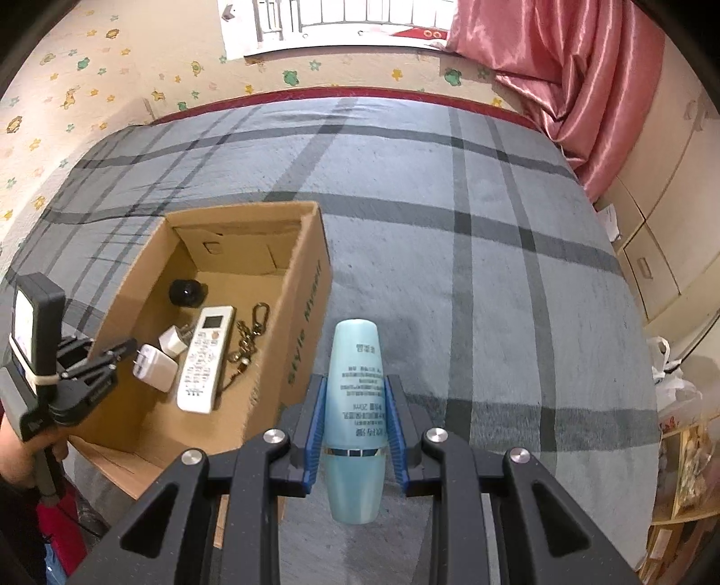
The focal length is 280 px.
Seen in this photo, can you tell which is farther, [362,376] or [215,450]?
[215,450]

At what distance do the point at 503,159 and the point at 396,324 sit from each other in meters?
0.512

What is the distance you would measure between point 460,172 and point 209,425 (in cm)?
58.6

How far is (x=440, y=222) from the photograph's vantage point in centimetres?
39.6

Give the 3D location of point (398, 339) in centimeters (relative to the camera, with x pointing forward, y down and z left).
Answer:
(30.2, 3.0, -4.6)

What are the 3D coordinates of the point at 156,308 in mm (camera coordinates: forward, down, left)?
(285, -5, 252)

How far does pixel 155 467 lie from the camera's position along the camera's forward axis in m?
0.224

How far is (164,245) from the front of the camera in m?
0.285

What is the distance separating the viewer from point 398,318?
31.5cm

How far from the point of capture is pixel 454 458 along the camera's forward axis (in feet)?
0.215

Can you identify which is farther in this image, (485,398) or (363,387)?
(485,398)

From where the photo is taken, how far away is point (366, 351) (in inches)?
4.43

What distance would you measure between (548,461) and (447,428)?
13.2 centimetres

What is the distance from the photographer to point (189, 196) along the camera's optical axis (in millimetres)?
482

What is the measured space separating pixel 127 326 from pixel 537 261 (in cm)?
55.9

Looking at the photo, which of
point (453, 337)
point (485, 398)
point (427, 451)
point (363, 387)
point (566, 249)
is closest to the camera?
point (427, 451)

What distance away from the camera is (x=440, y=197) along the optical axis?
42.9 centimetres
